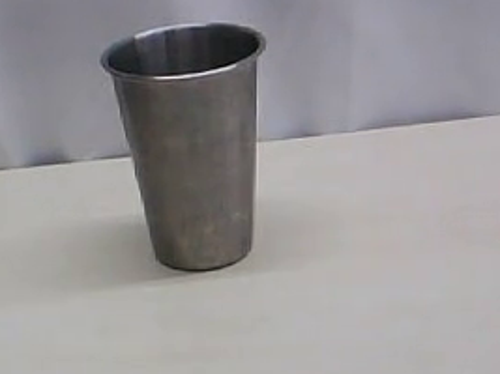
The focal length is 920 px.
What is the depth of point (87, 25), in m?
0.64
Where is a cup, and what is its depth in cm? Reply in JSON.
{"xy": [186, 144], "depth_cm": 48.3}
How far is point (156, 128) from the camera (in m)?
0.48
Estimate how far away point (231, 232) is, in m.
0.52
